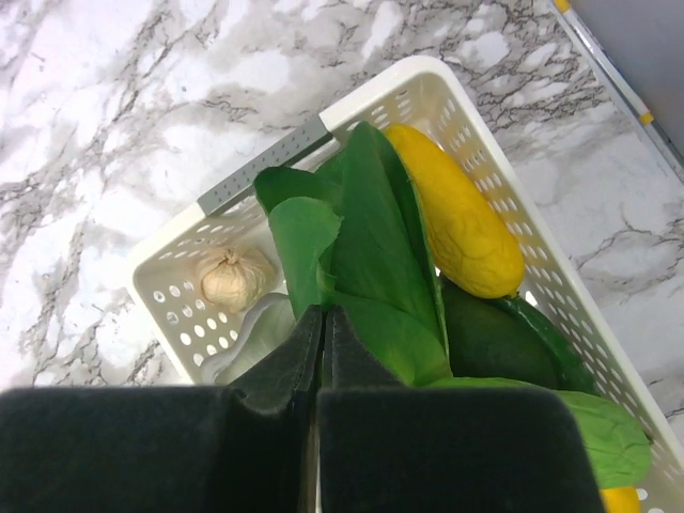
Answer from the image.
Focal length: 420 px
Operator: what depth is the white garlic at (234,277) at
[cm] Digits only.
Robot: 26.8
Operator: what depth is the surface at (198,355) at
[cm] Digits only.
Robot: 24.8
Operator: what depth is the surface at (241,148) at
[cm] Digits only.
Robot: 30.5
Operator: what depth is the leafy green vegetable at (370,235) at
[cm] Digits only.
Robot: 16.3
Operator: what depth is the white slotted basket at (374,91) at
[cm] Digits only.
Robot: 20.6
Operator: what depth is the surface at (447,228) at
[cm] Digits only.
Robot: 23.3
